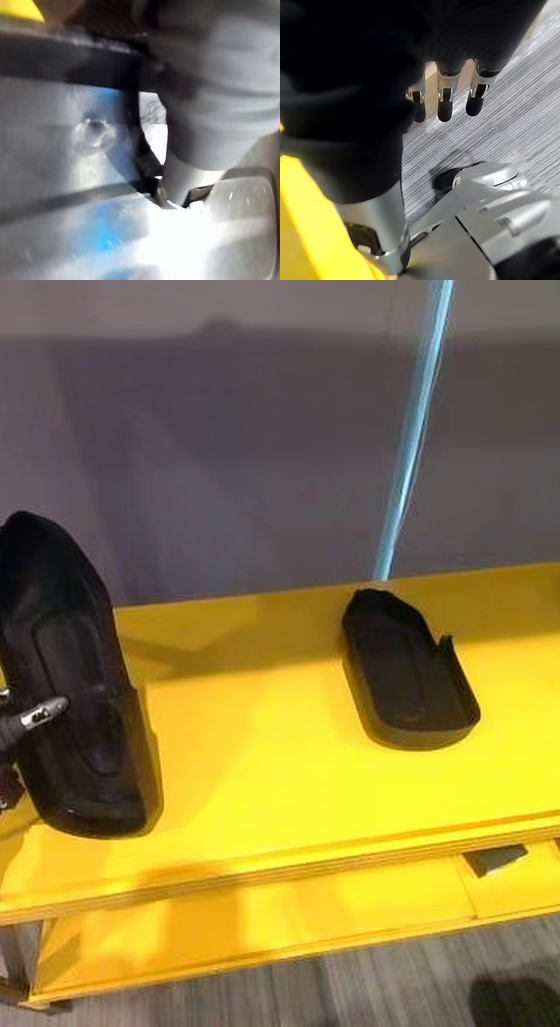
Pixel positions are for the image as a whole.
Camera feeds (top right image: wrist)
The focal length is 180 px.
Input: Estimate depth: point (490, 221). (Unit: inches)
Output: It's 6 inches away.
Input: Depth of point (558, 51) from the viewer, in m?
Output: I'd estimate 0.52 metres.
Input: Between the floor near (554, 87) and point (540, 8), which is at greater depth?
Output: The floor near (554, 87) is the farther one.
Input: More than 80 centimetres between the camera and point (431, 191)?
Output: no
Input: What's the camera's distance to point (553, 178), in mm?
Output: 468 millimetres.
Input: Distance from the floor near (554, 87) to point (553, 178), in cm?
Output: Just about 27 centimetres.
